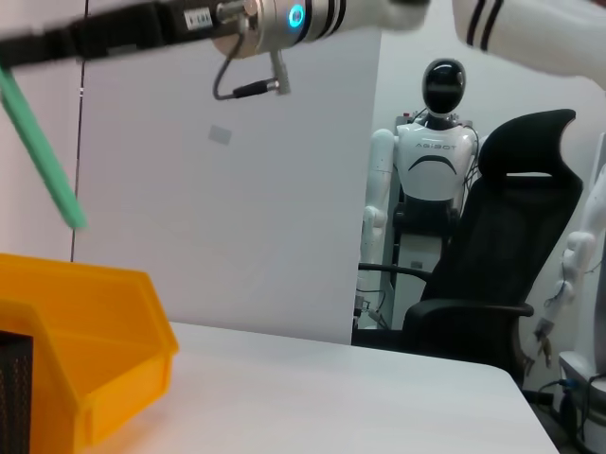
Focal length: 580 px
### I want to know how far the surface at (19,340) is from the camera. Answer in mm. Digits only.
321

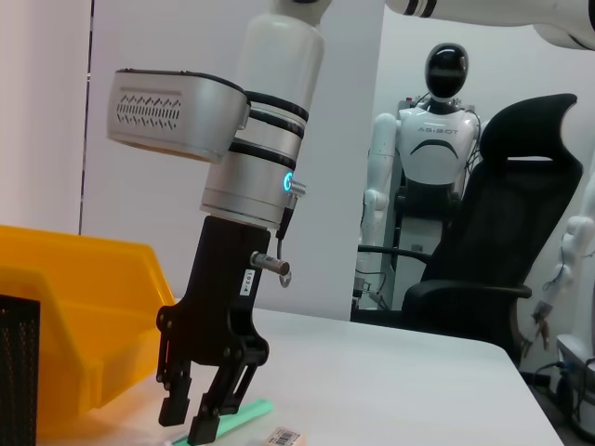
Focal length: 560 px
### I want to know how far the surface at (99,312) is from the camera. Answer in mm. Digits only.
498

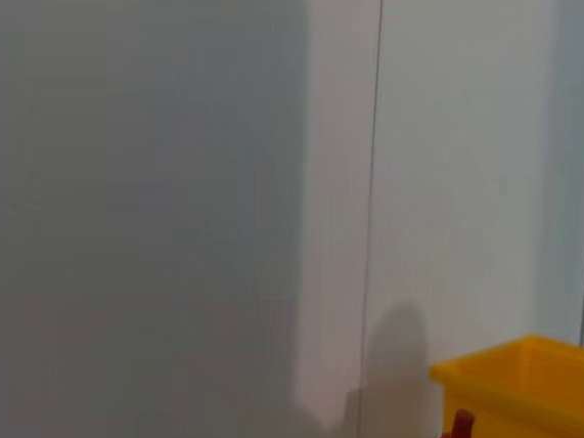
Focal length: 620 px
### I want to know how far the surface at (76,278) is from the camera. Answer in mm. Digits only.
333

